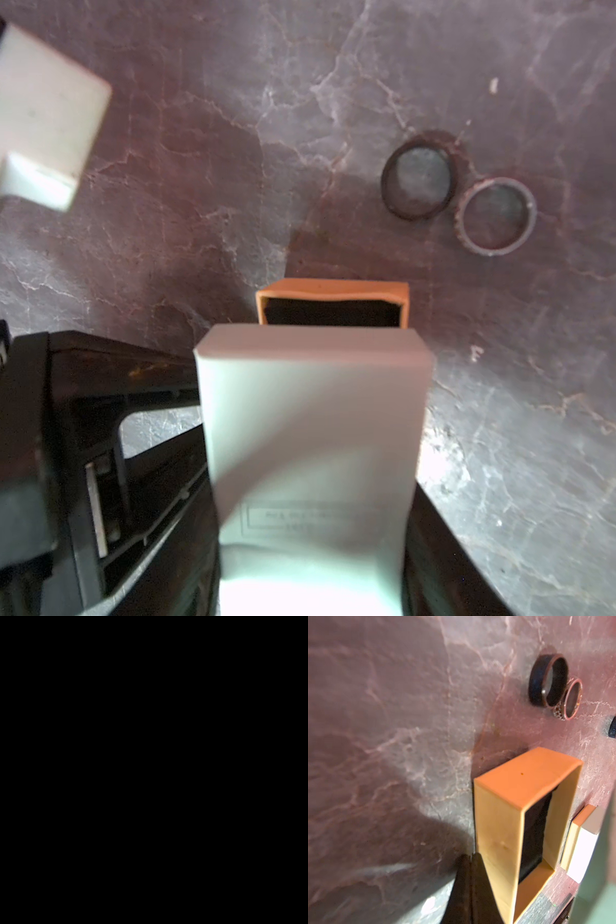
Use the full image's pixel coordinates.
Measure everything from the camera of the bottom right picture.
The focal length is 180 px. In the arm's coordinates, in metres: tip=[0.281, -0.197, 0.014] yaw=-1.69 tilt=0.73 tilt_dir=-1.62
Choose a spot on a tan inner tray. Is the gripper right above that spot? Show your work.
Tan inner tray: pixel (497, 823)
Going straight down, the gripper lands at: (468, 859)
Gap right in the image ≈ 0.004 m
Gap up in the image ≈ 0.032 m
Image right, in the arm's axes = (cos(yaw), sin(yaw)) = (cos(-1.69), sin(-1.69)) = (-0.119, -0.993)
Image up, in the arm's axes = (-sin(yaw), cos(yaw)) = (0.993, -0.119)
Move = gap right * image right + gap up * image up = 0.004 * (-0.119, -0.993) + 0.032 * (0.993, -0.119) = (0.031, -0.008) m
Target = tip + move = (0.281, -0.197) + (0.031, -0.008) = (0.312, -0.205) m
Length of the move = sqrt(0.031^2 + (-0.008)^2) = 0.032 m
Lined up (within 0.02 m)? 0.032 >= 0.02, so no
